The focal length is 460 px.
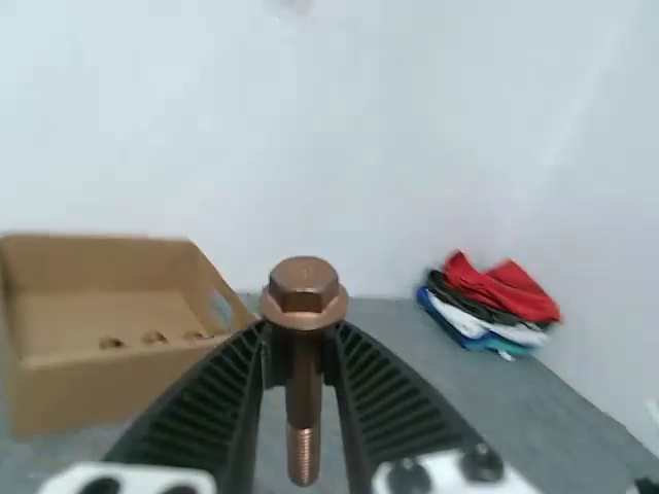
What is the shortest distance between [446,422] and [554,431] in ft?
1.912

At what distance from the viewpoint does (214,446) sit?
8.5 centimetres

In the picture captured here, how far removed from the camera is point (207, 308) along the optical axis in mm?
503

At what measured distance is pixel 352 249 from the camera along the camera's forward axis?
68.1cm

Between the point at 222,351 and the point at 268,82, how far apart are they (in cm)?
44.9

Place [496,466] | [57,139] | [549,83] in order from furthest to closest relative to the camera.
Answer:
[549,83]
[57,139]
[496,466]

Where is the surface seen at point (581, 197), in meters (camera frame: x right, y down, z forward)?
(0.393, -0.078, 0.724)

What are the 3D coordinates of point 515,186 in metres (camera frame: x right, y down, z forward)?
(0.318, -0.103, 0.790)

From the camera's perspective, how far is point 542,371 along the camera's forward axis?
0.723 meters

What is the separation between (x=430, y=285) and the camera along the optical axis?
2.506ft

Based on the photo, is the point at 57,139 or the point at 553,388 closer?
the point at 57,139

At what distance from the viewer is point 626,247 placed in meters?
0.665

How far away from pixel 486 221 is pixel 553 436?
35.9cm

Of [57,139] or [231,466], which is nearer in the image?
[231,466]

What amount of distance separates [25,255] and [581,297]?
2.379ft

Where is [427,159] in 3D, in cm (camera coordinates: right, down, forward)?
(14.4, -12.8, 67.0)

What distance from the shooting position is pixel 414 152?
653mm

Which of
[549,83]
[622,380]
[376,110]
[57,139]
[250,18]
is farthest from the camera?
[549,83]

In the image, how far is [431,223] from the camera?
2.412ft

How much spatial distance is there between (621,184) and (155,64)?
0.641 m

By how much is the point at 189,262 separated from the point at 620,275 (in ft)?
1.947

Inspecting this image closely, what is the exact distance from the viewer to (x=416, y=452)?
0.270 ft

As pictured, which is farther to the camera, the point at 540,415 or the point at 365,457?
the point at 540,415
